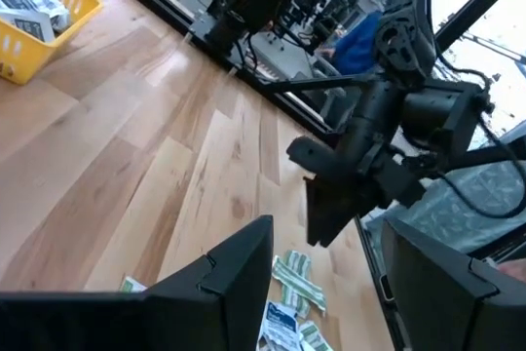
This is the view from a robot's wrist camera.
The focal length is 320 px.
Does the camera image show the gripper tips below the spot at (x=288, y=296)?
no
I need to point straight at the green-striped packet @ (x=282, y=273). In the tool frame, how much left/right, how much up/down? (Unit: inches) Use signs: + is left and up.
(1.1, -6.6)
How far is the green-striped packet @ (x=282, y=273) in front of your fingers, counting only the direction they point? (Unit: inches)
8.0
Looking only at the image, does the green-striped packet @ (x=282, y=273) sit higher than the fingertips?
no
